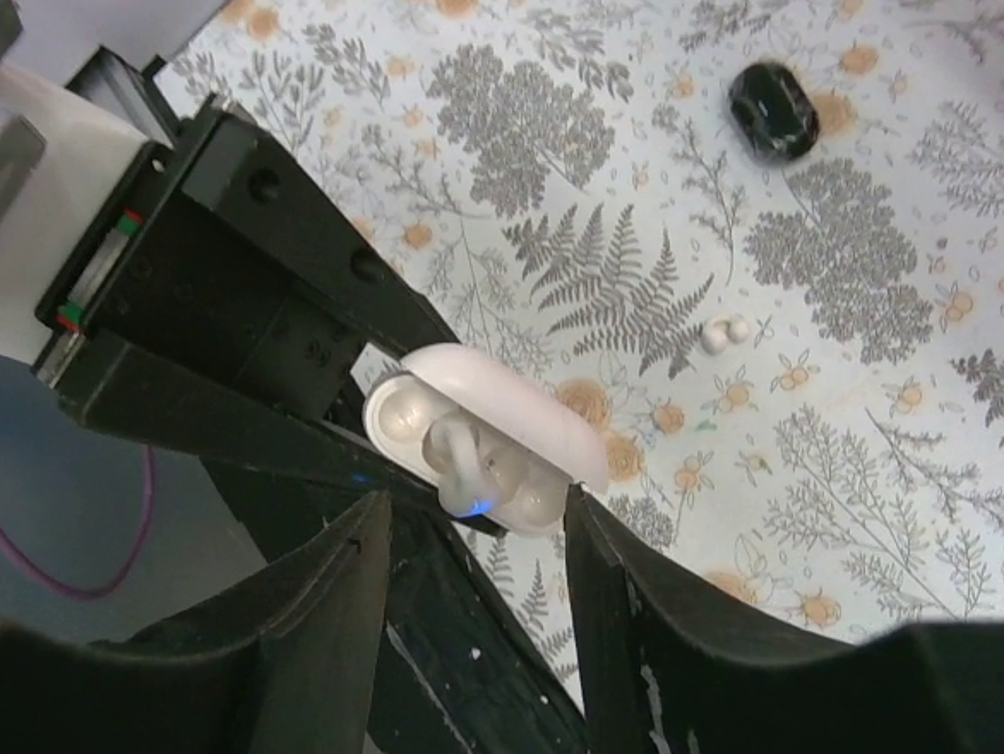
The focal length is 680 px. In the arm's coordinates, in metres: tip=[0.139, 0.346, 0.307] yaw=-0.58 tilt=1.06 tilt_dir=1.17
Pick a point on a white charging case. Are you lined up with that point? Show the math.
White charging case: at (442, 377)
Going straight down, the gripper lands at: (525, 509)
Gap right in the image ~ -0.012 m
Gap up in the image ~ 0.031 m
Image right, in the arm's axes = (cos(yaw), sin(yaw)) = (cos(-0.58), sin(-0.58)) = (0.836, -0.548)
Image up, in the arm's axes = (-sin(yaw), cos(yaw)) = (0.548, 0.836)
Move = gap right * image right + gap up * image up = -0.012 * (0.836, -0.548) + 0.031 * (0.548, 0.836) = (0.007, 0.032) m
New position = tip + move = (0.139, 0.346) + (0.007, 0.032) = (0.146, 0.378) m
Distance to move = sqrt(0.007**2 + 0.032**2) = 0.033 m
Lined up (within 0.02 m)? 0.033 >= 0.02, so no
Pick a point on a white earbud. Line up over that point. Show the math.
White earbud: at (720, 333)
Going straight down, the gripper lands at: (525, 509)
Gap right in the image ~ 0.064 m
Gap up in the image ~ 0.111 m
Image right, in the arm's axes = (cos(yaw), sin(yaw)) = (cos(-0.58), sin(-0.58)) = (0.836, -0.548)
Image up, in the arm's axes = (-sin(yaw), cos(yaw)) = (0.548, 0.836)
Move = gap right * image right + gap up * image up = 0.064 * (0.836, -0.548) + 0.111 * (0.548, 0.836) = (0.114, 0.058) m
New position = tip + move = (0.139, 0.346) + (0.114, 0.058) = (0.253, 0.404) m
Distance to move = sqrt(0.114**2 + 0.058**2) = 0.128 m
Already lined up (within 0.02 m)? 0.128 >= 0.02, so no
